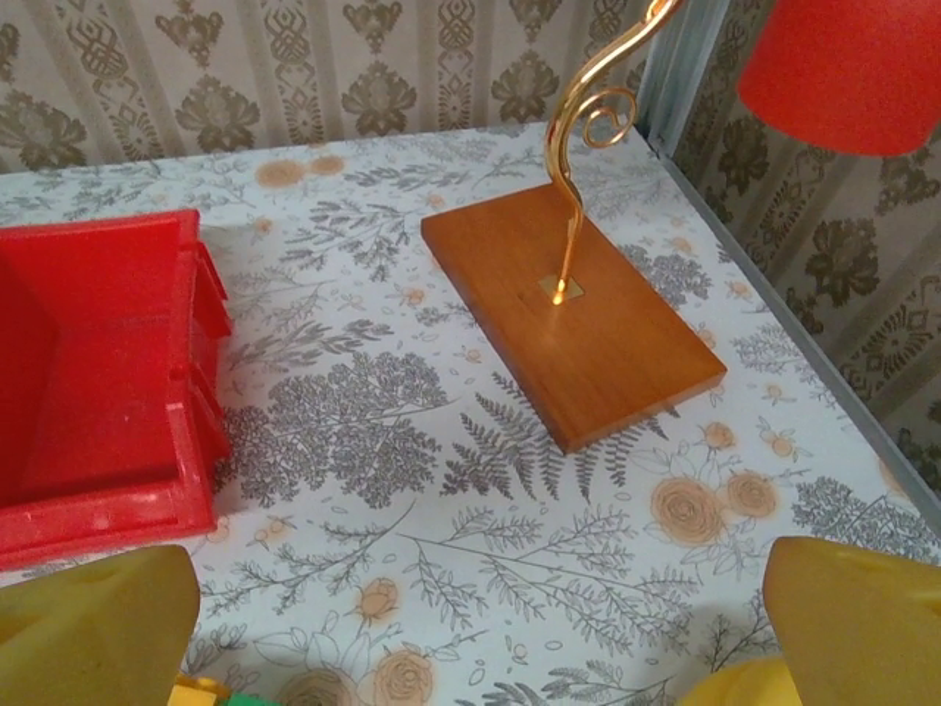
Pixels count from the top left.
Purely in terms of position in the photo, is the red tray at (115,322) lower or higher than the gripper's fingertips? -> Higher.
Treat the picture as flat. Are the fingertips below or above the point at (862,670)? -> Above.
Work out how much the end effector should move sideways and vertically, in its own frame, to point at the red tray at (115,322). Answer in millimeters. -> Left by 234 millimeters, down by 68 millimeters.
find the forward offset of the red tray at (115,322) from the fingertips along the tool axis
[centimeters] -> Around 27.7 centimeters.
